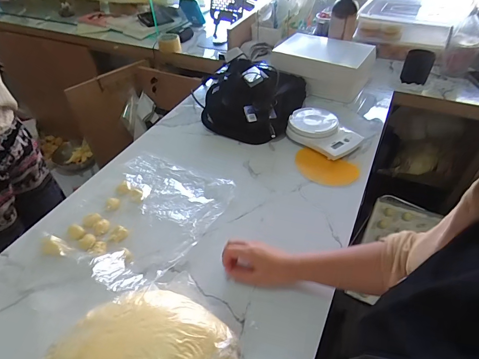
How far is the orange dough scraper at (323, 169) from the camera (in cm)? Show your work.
Endpoints: (295, 158), (358, 178)
Real size: about 15.7 cm
Apparent size = sqrt((358 - 295)^2 + (178 - 158)^2) = 66 px
Focal length: about 310 px
Distance = focal length * real size / apparent size = 310 * 15.7 / 66 = 73.7 cm
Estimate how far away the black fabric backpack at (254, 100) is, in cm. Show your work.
Endpoints: (210, 77), (302, 105)
Real size: about 27.8 cm
Apparent size = sqrt((302 - 210)^2 + (105 - 77)^2) = 96 px
Distance = focal length * real size / apparent size = 310 * 27.8 / 96 = 89.8 cm
